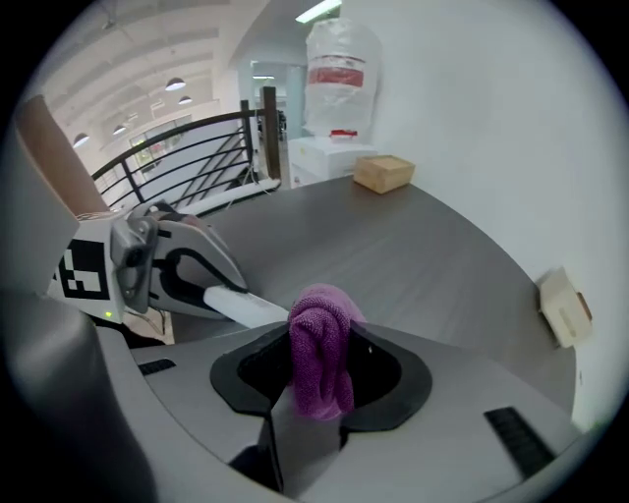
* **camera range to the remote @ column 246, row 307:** 13.9 centimeters
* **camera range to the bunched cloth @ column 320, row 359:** 8.6 centimeters
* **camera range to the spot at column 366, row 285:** 21.8 centimeters
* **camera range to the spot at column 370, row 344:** 7.3 centimeters
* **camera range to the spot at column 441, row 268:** 24.4 centimeters
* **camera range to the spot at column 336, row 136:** 47.1 centimeters
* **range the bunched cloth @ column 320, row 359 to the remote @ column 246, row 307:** 9.4 centimeters
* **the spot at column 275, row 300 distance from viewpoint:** 19.6 centimeters
